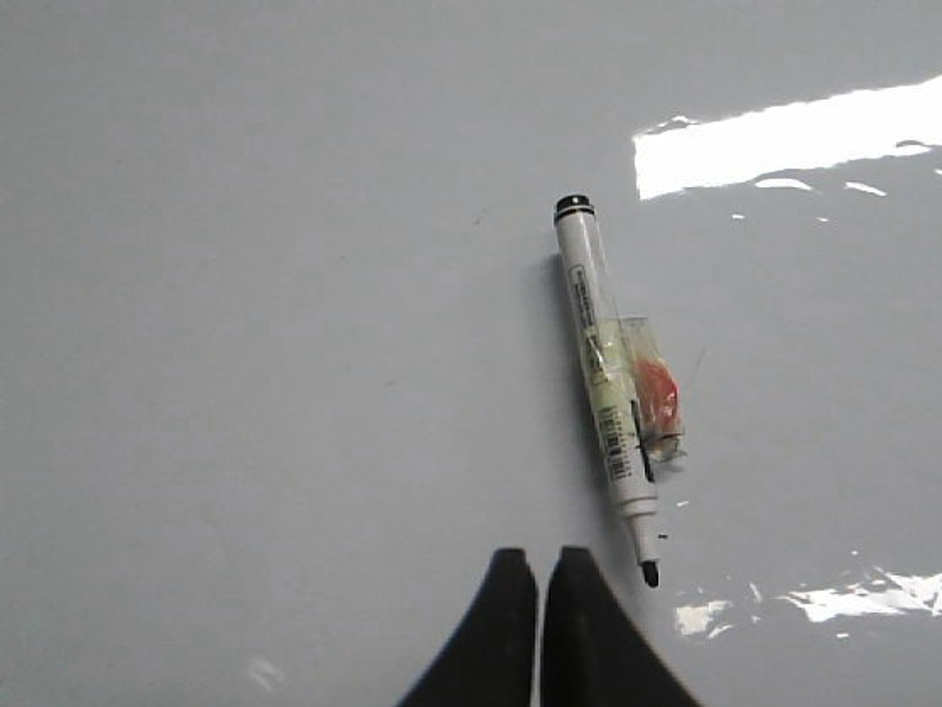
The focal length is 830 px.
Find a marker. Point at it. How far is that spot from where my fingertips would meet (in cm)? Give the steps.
Where the fingertips would meet: pixel (538, 607), depth ≈ 11.6 cm
Marker: pixel (605, 366), depth ≈ 27.3 cm
Forward = object depth - fingertip depth = 27.3 - 11.6 = 15.7 cm
Right of the fingertips ≈ 2.1 cm
Down from the fingertips ≈ -3.4 cm
Total distance = √(forward² + right² + down²) = √(15.7² + 2.1² + (-3.4)²) = 16.2 cm
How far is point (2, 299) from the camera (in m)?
0.331
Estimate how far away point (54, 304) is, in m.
0.328
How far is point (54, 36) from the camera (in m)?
0.372
